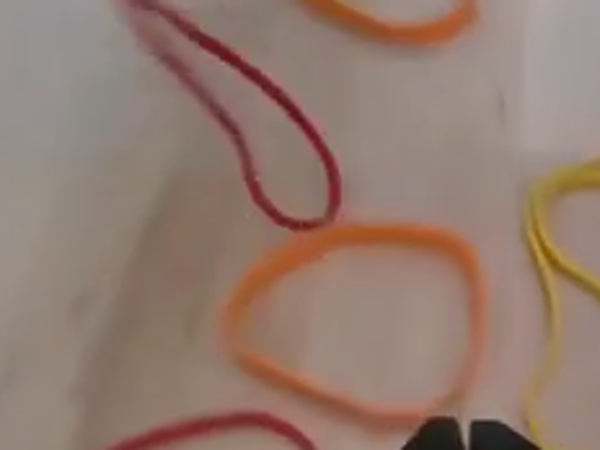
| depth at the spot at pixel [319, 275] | 209 mm |
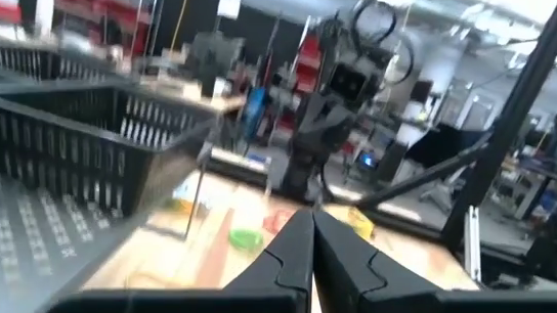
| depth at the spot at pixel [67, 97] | 260 mm |
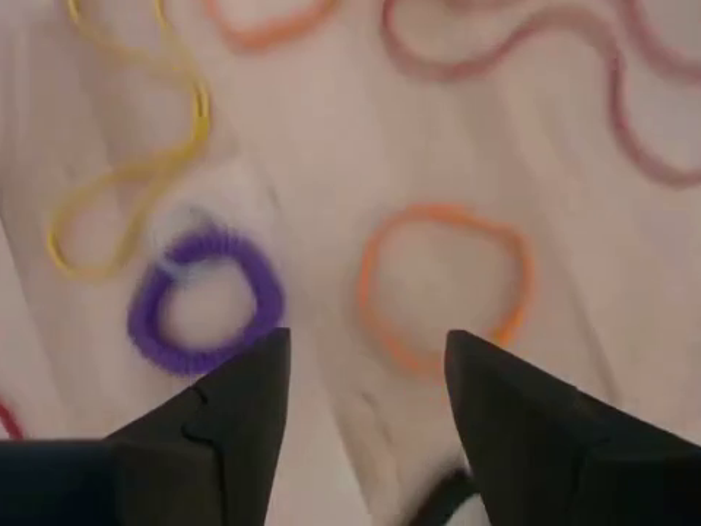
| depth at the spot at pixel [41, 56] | 172 mm |
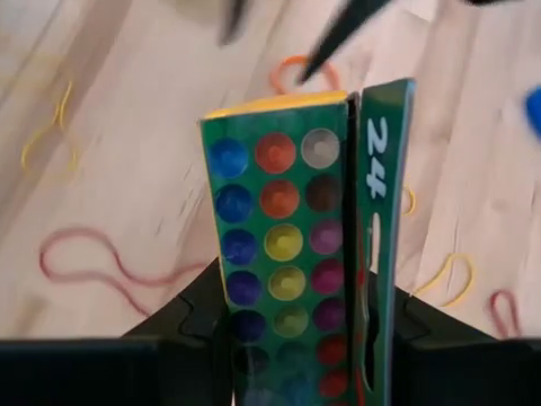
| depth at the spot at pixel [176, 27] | 298 mm |
